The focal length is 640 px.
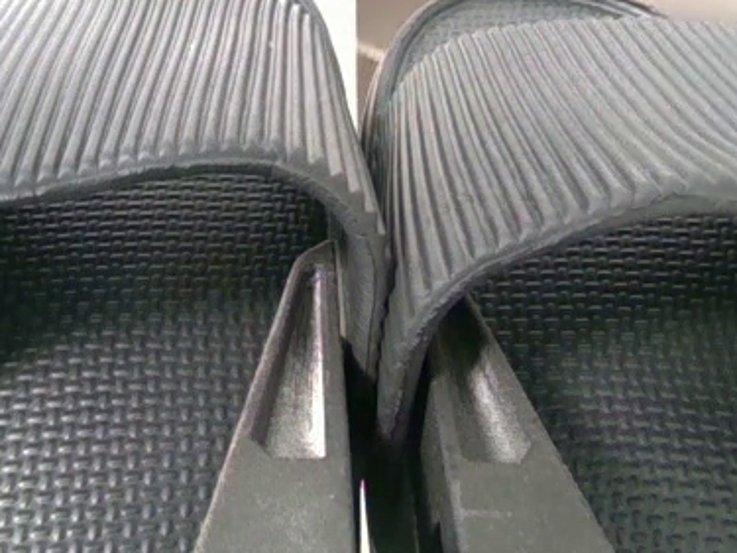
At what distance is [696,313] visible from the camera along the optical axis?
164 mm

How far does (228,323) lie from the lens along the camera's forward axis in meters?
0.151

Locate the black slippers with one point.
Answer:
(93, 337)

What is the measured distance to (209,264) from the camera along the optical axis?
0.157 meters

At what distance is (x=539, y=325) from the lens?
6.16 inches

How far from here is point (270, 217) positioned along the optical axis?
16.1cm
